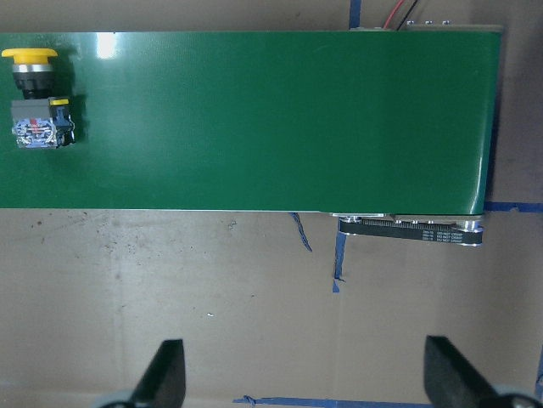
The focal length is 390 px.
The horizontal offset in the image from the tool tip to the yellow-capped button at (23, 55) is 21 centimeters left.
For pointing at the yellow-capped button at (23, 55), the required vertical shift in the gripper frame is up.
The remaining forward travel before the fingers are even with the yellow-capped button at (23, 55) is 17 centimeters.
